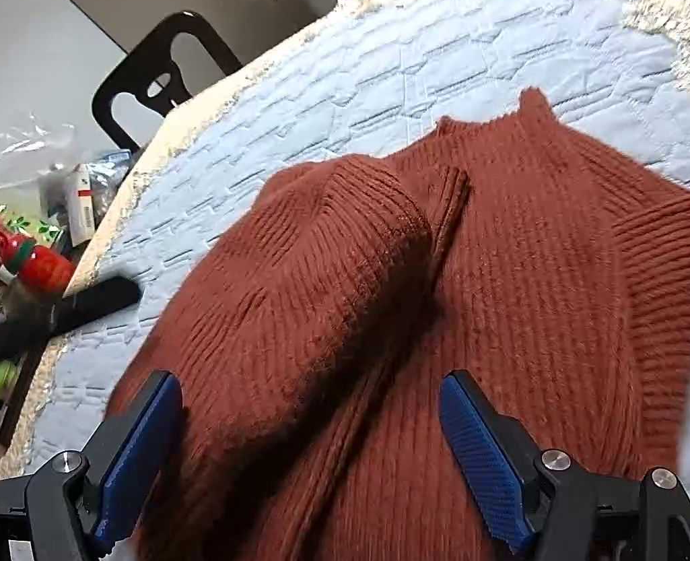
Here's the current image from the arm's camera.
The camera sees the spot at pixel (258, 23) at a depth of 39.7 inches.
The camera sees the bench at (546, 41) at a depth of 8.3 inches.
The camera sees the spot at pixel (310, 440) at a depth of 4.6 inches.
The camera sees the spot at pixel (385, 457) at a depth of 4.6 inches.
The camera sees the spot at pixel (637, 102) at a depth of 5.9 inches.
